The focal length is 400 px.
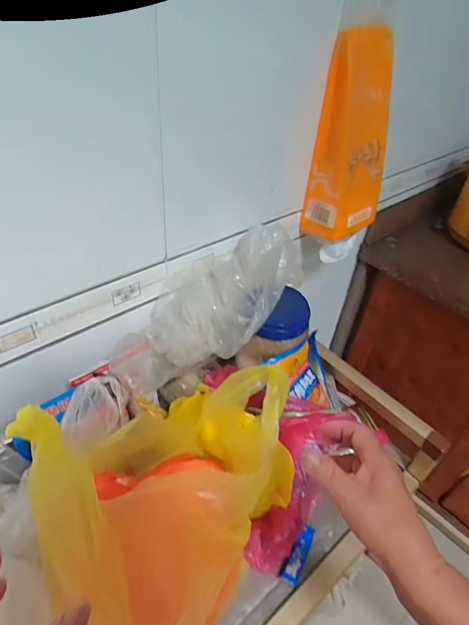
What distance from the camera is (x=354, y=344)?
1.22 m

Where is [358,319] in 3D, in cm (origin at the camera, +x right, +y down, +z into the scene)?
(36.1, 2.0, 117.4)

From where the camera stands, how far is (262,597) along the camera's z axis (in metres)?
0.52

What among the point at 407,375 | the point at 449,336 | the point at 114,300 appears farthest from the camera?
the point at 407,375

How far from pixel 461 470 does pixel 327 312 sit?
1.870 feet

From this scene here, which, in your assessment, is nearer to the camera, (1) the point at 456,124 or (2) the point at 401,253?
(2) the point at 401,253

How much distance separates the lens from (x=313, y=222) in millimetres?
760

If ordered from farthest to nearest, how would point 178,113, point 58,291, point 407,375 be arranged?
point 407,375 > point 178,113 > point 58,291

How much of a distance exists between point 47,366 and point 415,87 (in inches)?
58.73

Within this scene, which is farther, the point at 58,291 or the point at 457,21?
the point at 457,21

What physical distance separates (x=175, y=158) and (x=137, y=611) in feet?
2.02

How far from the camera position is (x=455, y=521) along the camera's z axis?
3.918 feet

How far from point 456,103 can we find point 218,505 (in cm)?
142.7

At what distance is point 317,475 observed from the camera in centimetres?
33.3

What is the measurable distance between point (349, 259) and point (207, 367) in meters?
0.53

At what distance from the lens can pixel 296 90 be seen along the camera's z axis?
632 millimetres

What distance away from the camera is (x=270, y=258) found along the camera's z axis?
0.62 meters

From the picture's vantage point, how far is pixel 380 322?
113.0 centimetres

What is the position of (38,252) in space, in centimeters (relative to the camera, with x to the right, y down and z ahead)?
(-24.9, -7.6, 51.2)

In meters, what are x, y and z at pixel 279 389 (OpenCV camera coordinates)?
(0.046, 0.080, 0.421)

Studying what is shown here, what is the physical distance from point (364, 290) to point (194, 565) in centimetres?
89.2

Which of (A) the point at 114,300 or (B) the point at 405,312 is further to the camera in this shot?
(B) the point at 405,312

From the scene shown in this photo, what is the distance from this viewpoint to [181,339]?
59.2cm
